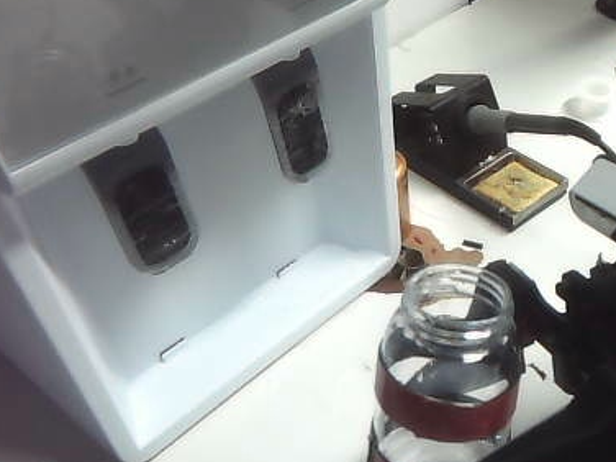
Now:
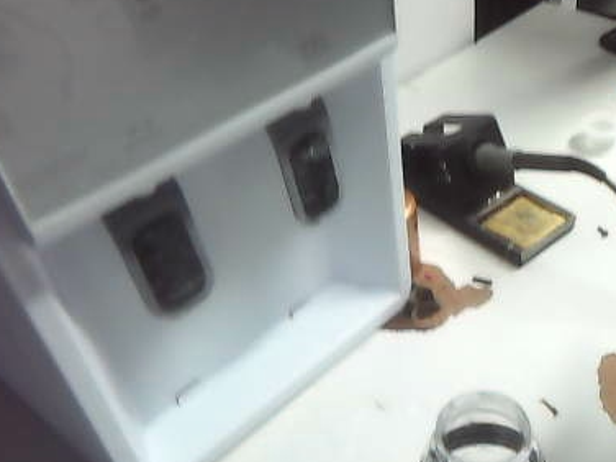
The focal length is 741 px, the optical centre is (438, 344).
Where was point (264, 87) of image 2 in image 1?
[251, 35]
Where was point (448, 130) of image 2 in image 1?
[439, 90]
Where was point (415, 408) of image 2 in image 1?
hidden
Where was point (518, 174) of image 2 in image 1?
[511, 136]
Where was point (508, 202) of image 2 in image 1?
[500, 165]
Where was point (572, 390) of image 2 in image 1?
hidden
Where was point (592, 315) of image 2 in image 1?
hidden
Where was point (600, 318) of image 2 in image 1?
hidden
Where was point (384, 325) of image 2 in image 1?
[372, 286]
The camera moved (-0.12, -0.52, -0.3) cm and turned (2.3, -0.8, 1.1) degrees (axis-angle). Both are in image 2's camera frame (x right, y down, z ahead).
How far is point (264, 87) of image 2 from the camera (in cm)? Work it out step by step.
Match in image 1: (251, 35)
Lens distortion: small
Without the rotation = (251, 35) rotated by (-2.3, 0.8, -1.1) degrees = (259, 74)
Parallax in y = 74 - 87 = -13 px
Pixels from centre = 74 - 344 = -270 px
Depth = (focal length * move down - pixels from centre * move ahead) / parallax = (741 * (-0.52) - (-270) * (-0.3)) / (-13) = (-385.32 - 81) / (-13) = -466.32 / (-13) = 35.9 cm
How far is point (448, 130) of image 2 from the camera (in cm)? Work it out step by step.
Match in image 1: (439, 90)
Lens distortion: small
Without the rotation = (439, 90) rotated by (-2.3, 0.8, -1.1) degrees = (445, 123)
Parallax in y = 123 - 130 = -7 px, too small to triangulate
Depth: about 62.0 cm
